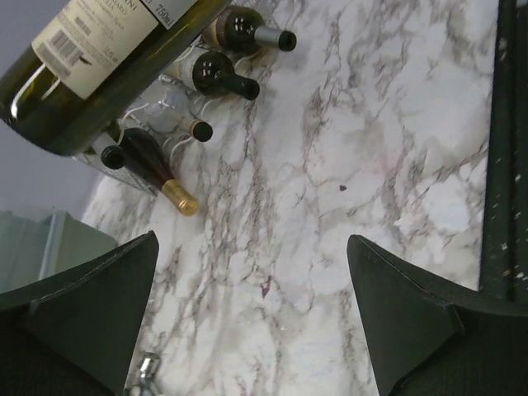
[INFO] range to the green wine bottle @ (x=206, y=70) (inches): 20.4
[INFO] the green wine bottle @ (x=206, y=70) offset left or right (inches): 3.5 left
